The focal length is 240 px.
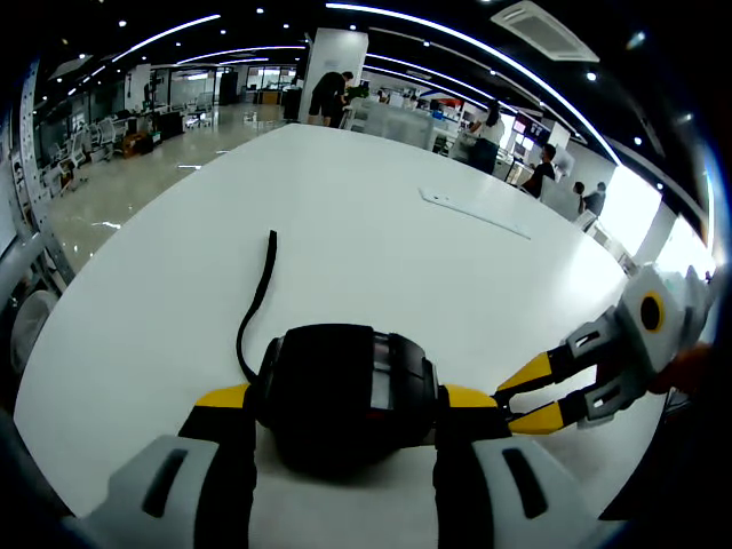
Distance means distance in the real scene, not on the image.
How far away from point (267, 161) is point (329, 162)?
138mm

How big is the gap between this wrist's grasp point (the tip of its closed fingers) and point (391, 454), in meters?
0.060

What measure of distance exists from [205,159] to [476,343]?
3513 millimetres

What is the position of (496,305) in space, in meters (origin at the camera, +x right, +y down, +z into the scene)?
(0.168, 0.032, 0.260)

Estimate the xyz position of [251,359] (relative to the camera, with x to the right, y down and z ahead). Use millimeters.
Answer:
(-78, 58, 156)

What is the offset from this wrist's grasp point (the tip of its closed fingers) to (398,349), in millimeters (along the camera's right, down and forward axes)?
(12, -32, -26)

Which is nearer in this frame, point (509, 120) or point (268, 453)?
point (268, 453)

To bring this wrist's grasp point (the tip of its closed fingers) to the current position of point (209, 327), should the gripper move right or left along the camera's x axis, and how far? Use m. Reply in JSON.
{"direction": "left", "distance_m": 0.122}

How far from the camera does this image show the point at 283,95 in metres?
4.658

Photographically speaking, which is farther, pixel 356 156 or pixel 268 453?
pixel 356 156

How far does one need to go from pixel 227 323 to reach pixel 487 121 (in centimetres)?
338.8

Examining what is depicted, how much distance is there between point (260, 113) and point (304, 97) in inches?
47.69

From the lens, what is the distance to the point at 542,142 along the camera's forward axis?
2.553 meters

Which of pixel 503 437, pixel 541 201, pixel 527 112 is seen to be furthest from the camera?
pixel 527 112

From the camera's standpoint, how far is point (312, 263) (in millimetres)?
242

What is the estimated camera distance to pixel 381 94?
484.3 cm

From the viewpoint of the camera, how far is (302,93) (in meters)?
4.212

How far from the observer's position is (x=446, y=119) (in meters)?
4.147

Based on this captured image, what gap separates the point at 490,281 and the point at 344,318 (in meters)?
0.211

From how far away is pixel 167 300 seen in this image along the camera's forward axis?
6.59 inches

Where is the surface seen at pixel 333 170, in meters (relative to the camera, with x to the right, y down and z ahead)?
(-0.052, -0.219, 0.451)

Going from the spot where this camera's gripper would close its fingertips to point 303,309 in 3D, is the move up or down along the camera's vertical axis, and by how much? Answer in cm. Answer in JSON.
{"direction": "up", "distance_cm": 3.4}

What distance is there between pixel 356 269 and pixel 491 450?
8.35 inches

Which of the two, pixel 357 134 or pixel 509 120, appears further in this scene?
pixel 509 120

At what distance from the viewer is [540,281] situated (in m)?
0.337

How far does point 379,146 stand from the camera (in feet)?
2.389

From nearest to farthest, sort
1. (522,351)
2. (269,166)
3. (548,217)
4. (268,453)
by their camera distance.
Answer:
(268,453)
(522,351)
(269,166)
(548,217)
